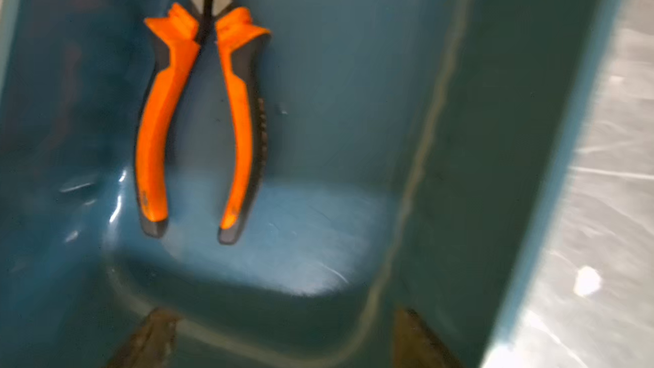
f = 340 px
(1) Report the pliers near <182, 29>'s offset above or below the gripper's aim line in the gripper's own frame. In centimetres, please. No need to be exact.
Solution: 6 cm up
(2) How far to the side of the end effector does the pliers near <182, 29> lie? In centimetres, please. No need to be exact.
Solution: 4 cm to the left
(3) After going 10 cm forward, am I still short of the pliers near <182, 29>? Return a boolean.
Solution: false
